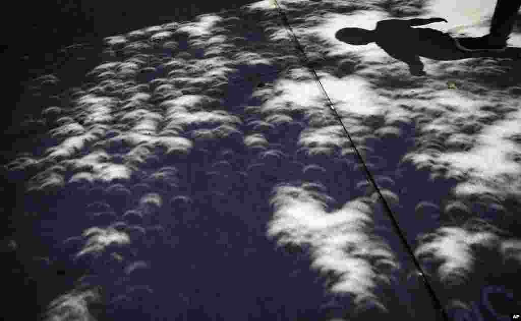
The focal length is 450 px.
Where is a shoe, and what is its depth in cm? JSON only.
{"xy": [481, 44], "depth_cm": 242.9}
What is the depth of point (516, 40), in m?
2.423
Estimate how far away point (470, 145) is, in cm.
185.9
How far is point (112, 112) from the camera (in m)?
2.279
